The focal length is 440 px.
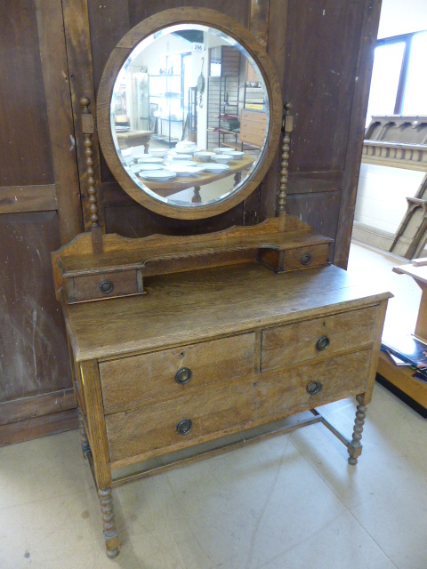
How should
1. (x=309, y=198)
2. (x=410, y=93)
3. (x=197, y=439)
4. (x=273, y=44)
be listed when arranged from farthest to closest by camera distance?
(x=410, y=93) > (x=309, y=198) > (x=273, y=44) > (x=197, y=439)

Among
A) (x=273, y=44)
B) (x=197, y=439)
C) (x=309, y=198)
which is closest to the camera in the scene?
(x=197, y=439)

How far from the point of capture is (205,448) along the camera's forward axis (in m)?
1.94

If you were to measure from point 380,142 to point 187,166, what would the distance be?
11.5 feet

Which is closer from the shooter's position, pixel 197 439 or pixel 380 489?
pixel 197 439

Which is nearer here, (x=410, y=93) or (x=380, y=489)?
(x=380, y=489)

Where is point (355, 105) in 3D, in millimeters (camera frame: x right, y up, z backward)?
(648, 819, -2012)

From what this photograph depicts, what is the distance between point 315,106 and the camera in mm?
1936

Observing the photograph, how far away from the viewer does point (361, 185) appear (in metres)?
5.04

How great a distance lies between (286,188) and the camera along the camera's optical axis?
1.99m

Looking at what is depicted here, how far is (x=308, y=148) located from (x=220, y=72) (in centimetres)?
57

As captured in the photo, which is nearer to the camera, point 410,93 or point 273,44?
point 273,44

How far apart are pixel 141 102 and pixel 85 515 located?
1.51m

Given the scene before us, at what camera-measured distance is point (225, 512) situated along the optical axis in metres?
1.65

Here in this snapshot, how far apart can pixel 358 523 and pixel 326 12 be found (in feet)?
6.62

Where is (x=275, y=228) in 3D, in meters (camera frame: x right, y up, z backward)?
(0.26, 0.24, -1.88)

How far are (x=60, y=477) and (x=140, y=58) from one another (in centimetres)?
163

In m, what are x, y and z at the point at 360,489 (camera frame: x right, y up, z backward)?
(0.59, -0.82, -1.77)

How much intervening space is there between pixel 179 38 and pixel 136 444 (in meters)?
1.37

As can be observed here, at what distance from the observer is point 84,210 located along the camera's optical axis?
1.69m

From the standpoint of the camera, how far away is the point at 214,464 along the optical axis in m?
1.88

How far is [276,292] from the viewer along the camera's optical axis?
1588 millimetres

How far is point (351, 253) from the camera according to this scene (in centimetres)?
446
